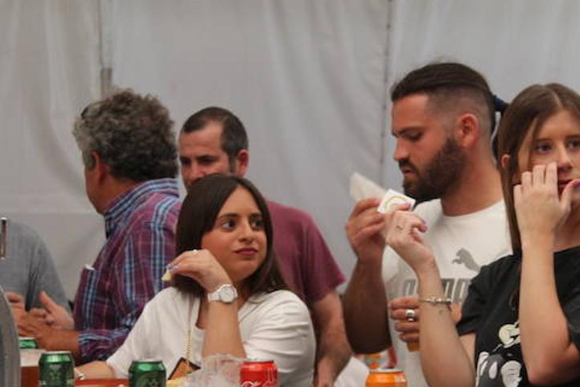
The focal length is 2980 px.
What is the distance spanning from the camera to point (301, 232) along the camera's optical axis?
965cm

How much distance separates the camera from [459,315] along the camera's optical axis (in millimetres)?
7125

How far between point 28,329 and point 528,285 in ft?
10.7

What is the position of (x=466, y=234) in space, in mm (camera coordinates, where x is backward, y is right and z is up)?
(-7828, 463, -108)

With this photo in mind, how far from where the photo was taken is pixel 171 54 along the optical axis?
12644 millimetres

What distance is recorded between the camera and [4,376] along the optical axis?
5223 mm

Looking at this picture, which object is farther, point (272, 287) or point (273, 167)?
point (273, 167)

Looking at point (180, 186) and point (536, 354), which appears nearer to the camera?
point (536, 354)

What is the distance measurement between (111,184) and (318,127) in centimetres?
403

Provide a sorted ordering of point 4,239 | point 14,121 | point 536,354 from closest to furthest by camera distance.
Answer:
point 536,354 → point 4,239 → point 14,121

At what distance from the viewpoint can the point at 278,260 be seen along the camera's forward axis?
8.46 metres

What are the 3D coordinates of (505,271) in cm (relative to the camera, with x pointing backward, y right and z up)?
(-654, 47, -17)

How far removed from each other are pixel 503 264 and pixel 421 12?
714cm

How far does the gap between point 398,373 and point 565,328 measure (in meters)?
0.67

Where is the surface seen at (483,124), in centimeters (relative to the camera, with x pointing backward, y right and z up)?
(-816, 53, 19)

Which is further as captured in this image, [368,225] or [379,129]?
[379,129]

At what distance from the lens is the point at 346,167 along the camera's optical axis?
526 inches

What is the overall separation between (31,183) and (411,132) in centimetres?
432

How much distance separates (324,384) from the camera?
29.4 feet

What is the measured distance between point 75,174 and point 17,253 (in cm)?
286

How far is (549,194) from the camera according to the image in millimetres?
6054

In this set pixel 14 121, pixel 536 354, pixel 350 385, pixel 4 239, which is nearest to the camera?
pixel 536 354

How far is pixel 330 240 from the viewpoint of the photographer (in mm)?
13305
